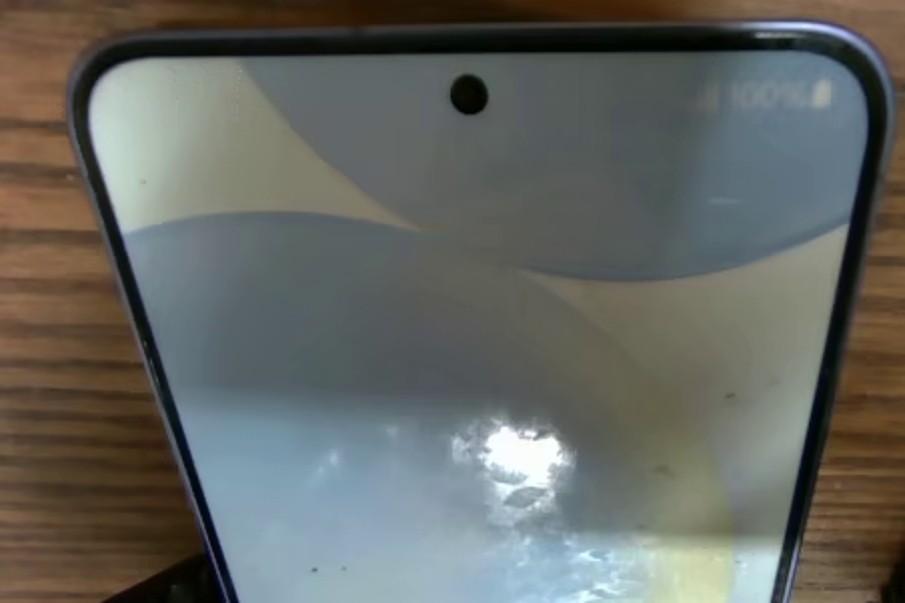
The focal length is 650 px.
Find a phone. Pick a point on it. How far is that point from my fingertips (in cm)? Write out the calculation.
Where the fingertips would meet: at (542, 592), depth ≈ 9.5 cm
Phone: at (487, 241), depth ≈ 6.6 cm
Ahead = object depth - fingertip depth = 6.6 - 9.5 = -2.9 cm
Right of the fingertips ≈ -0.5 cm
Down from the fingertips ≈ -4.6 cm
Total distance = sqrt(ahead^2 + right^2 + down^2) = sqrt((-2.9)^2 + (-0.5)^2 + (-4.6)^2) = 5.5 cm
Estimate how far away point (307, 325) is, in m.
0.070
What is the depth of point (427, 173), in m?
0.063
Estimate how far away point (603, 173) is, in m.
0.063
